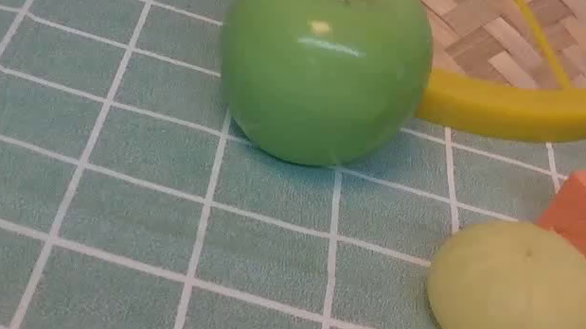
What's the camera depth reading for the spot at <195, 180>? ~31.6 centimetres
In this picture, how far from the camera is the yellow-green bun at <513, 297>? ~27.9 centimetres
What's the front-to-back distance from the spot at <270, 148> to the spot at <545, 32>, relative to the camera? ~9.8 centimetres
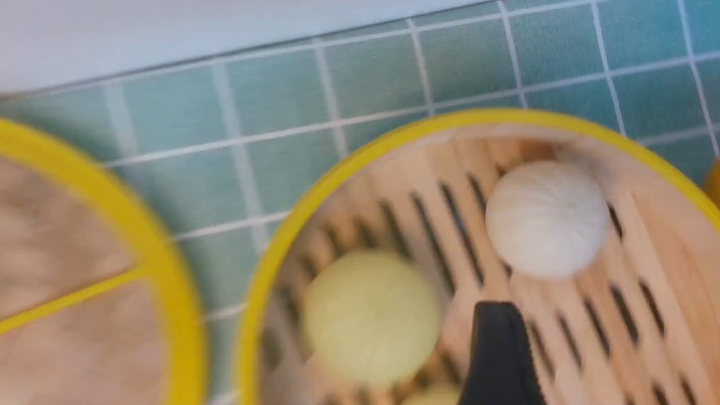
What's the camera depth reading for the basket floor at <648, 344>? ~28.3 centimetres
In this picture, how far from the camera is the off-white bun at <546, 218>? ~24.7 centimetres
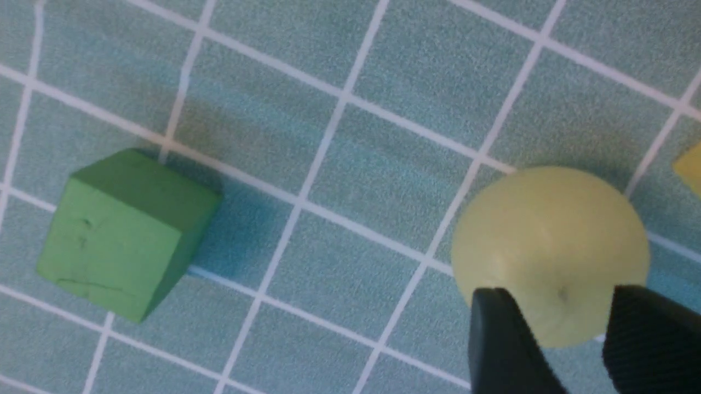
What's the camera depth reading for the spot at <659, 150>? ~15.8 centimetres
In this picture, how far from the camera is the bun at <551, 246>? ~13.2 centimetres
